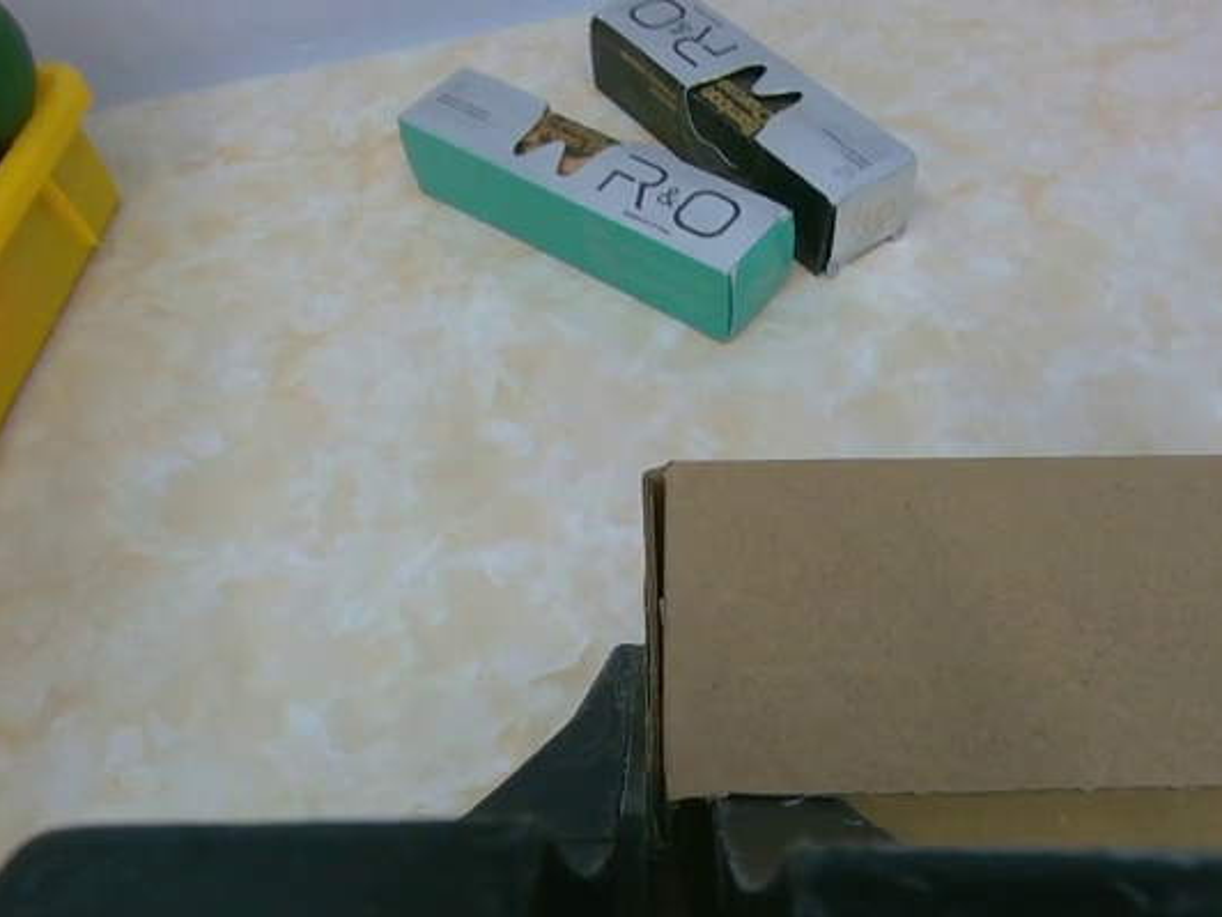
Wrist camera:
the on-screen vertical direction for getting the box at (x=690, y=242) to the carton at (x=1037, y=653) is down
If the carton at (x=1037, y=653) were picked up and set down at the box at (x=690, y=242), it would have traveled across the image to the left.
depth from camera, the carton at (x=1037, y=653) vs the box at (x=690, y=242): closer
